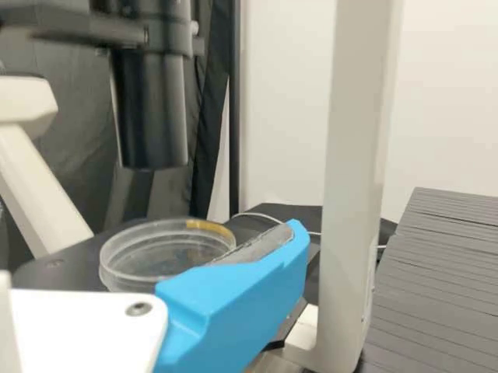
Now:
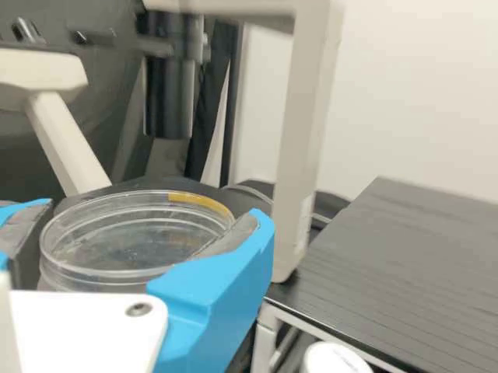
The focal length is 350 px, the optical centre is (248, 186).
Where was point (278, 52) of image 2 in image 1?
[280, 64]
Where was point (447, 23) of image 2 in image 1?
[467, 10]
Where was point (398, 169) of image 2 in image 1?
[430, 176]
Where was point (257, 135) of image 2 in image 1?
[267, 155]
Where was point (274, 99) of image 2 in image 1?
[281, 115]
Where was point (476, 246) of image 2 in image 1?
out of view
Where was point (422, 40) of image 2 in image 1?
[440, 31]
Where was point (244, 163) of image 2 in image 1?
[255, 187]
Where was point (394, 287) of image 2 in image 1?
out of view
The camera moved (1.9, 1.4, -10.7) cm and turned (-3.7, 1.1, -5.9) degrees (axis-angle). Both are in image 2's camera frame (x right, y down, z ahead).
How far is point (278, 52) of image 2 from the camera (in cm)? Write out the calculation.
Match in image 1: (280, 64)
Lens distortion: small
Without the rotation = (280, 64) rotated by (3.7, -1.1, 5.9) degrees = (288, 42)
Shift in x = 288 - 278 = 10 px
Pixels from centre = 288 - 248 = 40 px
Depth = (focal length * move right - pixels from centre * move ahead) / shift = (350 * 1.9 - 40 * (-10.7)) / 10 = (665 - (-428)) / 10 = 1093 / 10 = 109.3 cm
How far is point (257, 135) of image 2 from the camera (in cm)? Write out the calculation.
Match in image 1: (267, 155)
Lens distortion: small
Without the rotation = (267, 155) rotated by (3.7, -1.1, 5.9) degrees = (265, 134)
Shift in x = 265 - 257 = 8 px, too small to triangulate
Depth: about 122.2 cm
